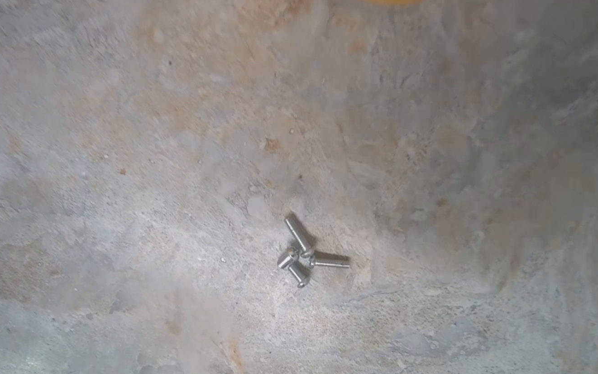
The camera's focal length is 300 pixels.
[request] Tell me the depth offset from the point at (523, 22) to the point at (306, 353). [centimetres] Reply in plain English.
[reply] From the camera, the point at (306, 353) is more distant than the point at (523, 22) by 2.6 centimeters.
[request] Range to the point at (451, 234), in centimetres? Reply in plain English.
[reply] The distance from the camera to the point at (451, 234) comes out to 16.9 centimeters.
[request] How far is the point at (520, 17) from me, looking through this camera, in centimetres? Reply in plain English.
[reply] From the lens, the point at (520, 17) is about 15.6 centimeters away.
